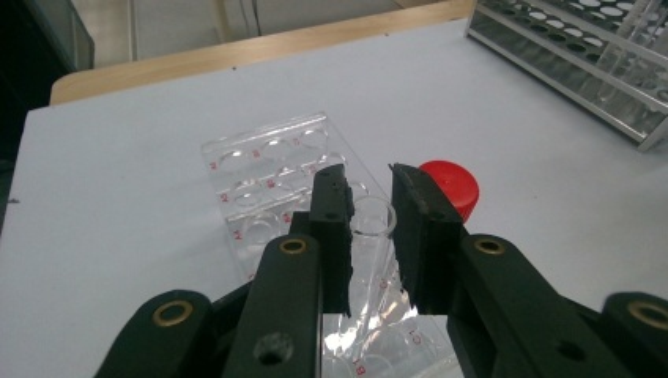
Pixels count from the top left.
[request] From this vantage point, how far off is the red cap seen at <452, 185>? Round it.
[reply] 3 inches
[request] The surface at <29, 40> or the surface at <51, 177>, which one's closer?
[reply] The surface at <51, 177>
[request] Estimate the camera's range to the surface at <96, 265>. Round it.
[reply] 9 inches
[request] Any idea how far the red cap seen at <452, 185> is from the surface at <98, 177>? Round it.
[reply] 11 inches
